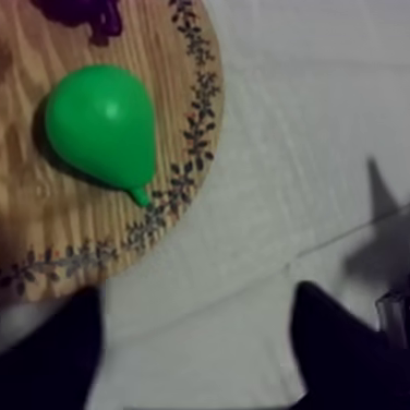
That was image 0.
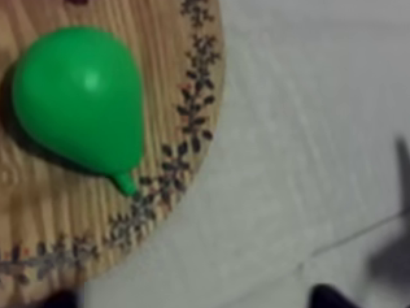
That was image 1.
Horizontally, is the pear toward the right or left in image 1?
left
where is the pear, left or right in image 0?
left
